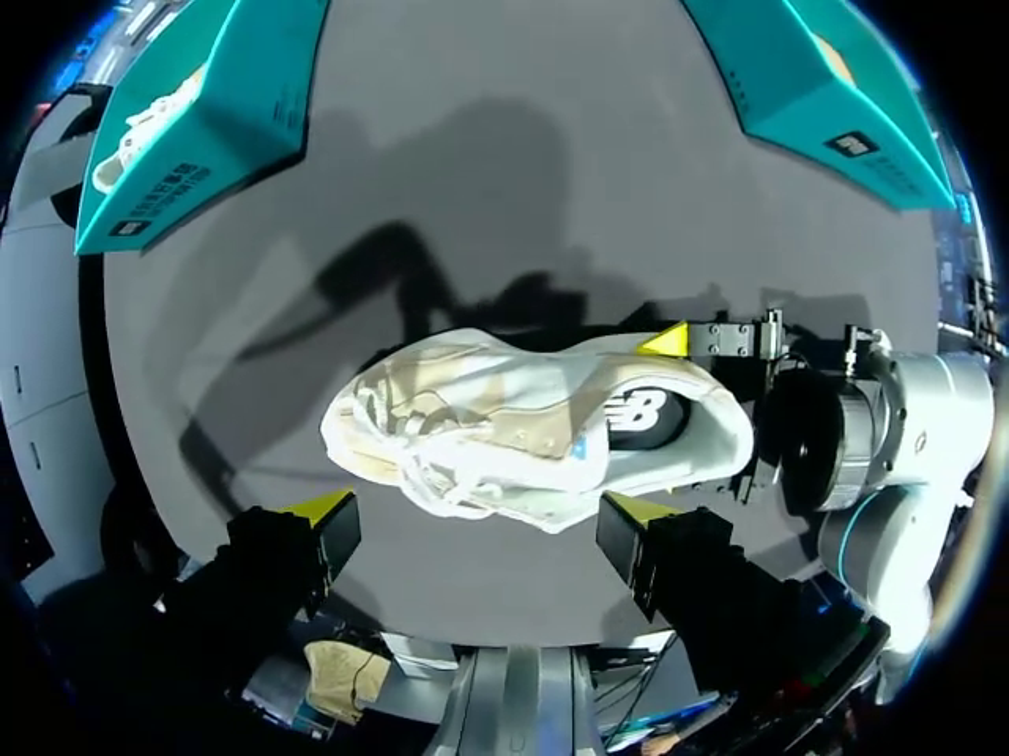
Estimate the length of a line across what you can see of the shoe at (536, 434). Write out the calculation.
Actual size ≈ 9.5 cm
Endpoints: (525, 524), (547, 353)
Size in the image = √((547 − 525)² + (524 − 353)²) = 172 px
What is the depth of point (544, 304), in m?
0.240
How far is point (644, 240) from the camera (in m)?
0.219
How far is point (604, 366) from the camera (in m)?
0.172
